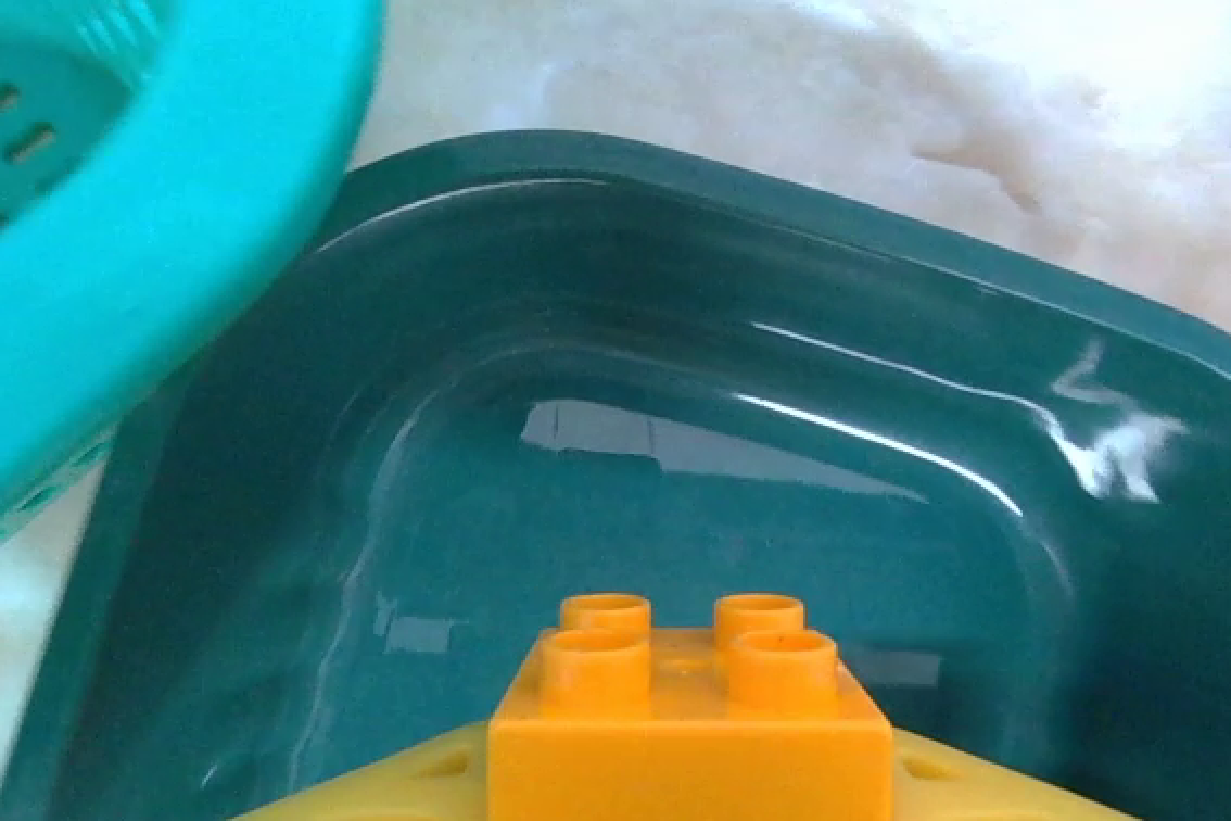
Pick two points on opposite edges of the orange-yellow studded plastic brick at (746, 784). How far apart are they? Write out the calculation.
Actual span ≈ 3.0 cm
Opposite edges: (489, 784), (891, 784)
Apparent span = 891 - 489 = 402 px
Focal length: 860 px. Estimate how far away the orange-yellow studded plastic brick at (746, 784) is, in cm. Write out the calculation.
Distance from the camera = focal length × actual span / apparent span = 860 × 3.0 / 402 = 6.4 cm
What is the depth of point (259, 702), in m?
0.133
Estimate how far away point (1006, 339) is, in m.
0.120
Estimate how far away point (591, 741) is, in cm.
6.2
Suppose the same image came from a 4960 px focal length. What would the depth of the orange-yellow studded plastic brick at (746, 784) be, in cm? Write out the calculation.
Distance from the camera = focal length × actual span / apparent span = 4960 × 3.0 / 402 = 37.0 cm
